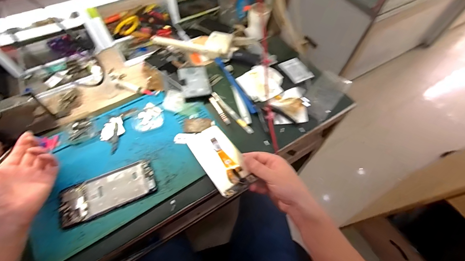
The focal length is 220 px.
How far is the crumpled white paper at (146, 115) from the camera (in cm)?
49.3
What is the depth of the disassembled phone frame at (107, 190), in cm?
40.9
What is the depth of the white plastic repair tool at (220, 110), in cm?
51.0
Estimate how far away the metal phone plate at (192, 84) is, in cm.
53.8
